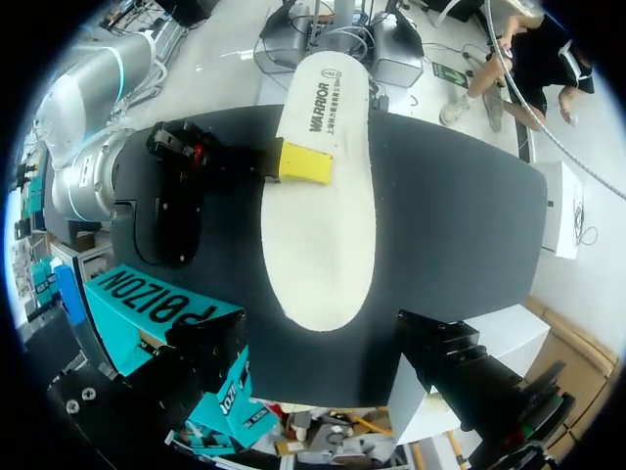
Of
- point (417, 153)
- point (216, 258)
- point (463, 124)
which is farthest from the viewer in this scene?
point (463, 124)

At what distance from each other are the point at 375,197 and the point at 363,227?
190 millimetres

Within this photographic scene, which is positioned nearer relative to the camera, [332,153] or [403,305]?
[332,153]

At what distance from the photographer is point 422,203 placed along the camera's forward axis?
316 mm

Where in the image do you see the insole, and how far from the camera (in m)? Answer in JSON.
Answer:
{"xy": [318, 196], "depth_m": 0.143}

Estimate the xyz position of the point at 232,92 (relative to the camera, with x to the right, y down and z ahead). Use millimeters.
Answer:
(-484, -825, 873)

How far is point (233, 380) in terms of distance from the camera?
0.281m

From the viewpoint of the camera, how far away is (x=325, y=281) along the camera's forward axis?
0.149m

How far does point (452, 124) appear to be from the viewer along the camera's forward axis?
93.2 cm

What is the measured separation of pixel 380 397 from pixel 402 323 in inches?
19.57

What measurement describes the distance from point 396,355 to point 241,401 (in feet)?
1.155

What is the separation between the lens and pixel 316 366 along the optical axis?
1.276 feet

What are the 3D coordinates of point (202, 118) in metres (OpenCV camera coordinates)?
(-0.218, -0.227, 0.297)

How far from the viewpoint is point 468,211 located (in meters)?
0.314

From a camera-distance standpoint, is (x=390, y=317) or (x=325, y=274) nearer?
(x=325, y=274)

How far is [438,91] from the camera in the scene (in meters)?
0.892

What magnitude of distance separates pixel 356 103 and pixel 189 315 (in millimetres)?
375

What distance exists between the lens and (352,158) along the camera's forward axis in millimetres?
142
